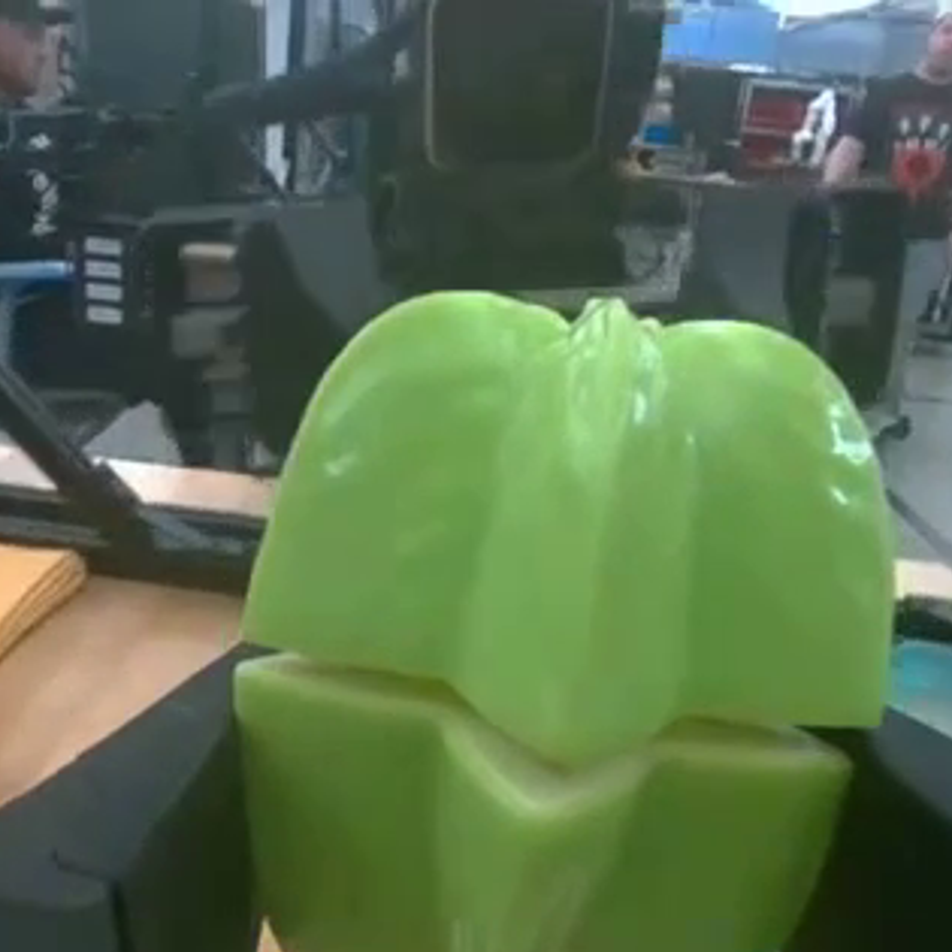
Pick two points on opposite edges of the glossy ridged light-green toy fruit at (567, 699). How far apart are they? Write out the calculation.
Real span ≈ 5.3 cm
Opposite edges: (237, 677), (876, 720)
Span in pixels = √((876 − 237)² + (720 − 677)²) = 640 px
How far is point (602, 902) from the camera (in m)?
0.076
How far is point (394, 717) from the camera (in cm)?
7.9
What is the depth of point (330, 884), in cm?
8.4
